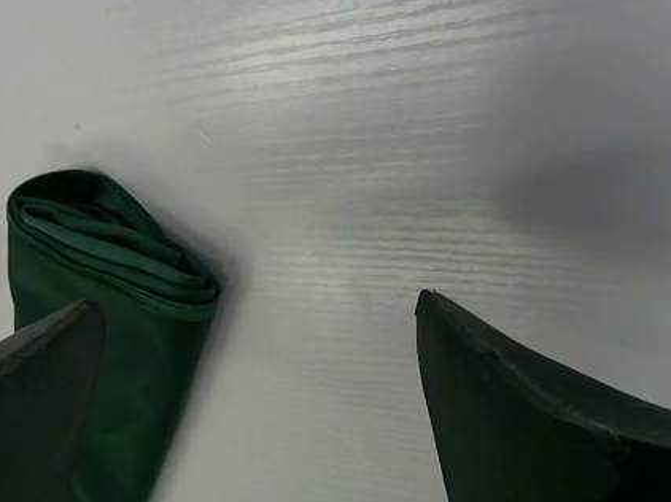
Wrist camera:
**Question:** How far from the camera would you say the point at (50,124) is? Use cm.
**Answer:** approximately 24.0 centimeters

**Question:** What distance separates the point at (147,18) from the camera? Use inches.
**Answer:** approximately 8.0 inches

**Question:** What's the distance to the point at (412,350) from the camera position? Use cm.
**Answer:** approximately 20.5 centimeters

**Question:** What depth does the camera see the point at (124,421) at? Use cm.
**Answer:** approximately 25.0 centimeters

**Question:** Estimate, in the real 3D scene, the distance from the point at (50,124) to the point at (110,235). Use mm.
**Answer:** approximately 62 millimeters

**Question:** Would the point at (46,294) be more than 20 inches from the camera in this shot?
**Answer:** no

